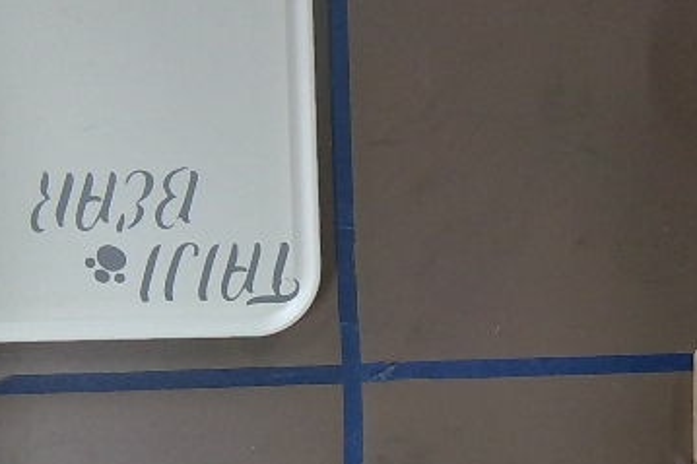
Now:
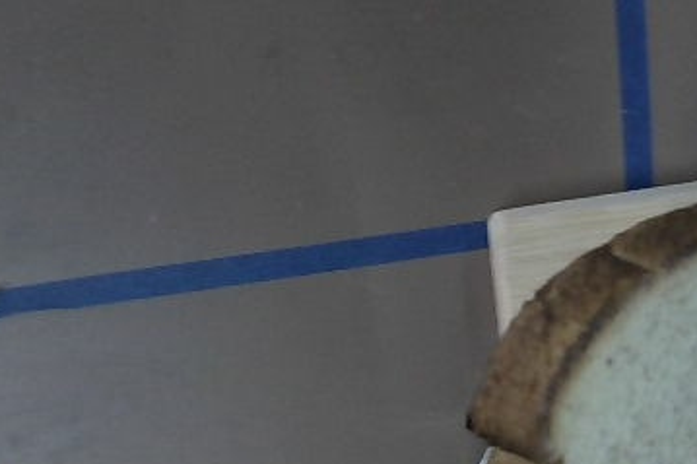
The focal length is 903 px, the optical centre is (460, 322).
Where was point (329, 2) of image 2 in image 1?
[616, 217]
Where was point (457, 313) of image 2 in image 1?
[668, 411]
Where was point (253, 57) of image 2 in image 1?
[570, 242]
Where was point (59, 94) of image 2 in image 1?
[459, 252]
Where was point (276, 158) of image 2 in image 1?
[573, 301]
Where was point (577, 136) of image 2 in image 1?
out of view
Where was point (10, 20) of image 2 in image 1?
[443, 210]
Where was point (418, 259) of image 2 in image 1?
[648, 372]
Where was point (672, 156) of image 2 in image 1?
out of view
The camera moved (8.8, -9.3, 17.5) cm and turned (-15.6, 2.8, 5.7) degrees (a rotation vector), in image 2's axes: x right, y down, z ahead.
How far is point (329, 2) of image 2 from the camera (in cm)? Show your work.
In image 1: (616, 217)
Lens distortion: small
With the camera's turn undone = (616, 217) rotated by (15.6, -2.8, -5.7) degrees = (556, -59)
Parallax in x = 556 − 329 = 227 px
Pixels from centre = 556 − 460 = 96 px
Depth = (focal length × move right − pixels from centre × move ahead) / parallax = (903 × 8.8 − 96 × 17.5) / 227 = (7946.4 − 1680) / 227 = 6266.4 / 227 = 27.6 cm
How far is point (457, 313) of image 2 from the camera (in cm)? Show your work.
In image 1: (668, 411)
Lens distortion: small
With the camera's turn undone = (668, 411) rotated by (15.6, -2.8, -5.7) degrees = (620, 145)
Parallax in y = 145 − 313 = -168 px
Pixels from centre = 145 − 322 = -177 px
Depth = (focal length × move down − pixels from centre × move ahead) / parallax = (903 × (-9.3) − (-177) × 17.5) / (-168) = (-8397.9 − (-3097.5)) / (-168) = -5300.4 / (-168) = 31.5 cm
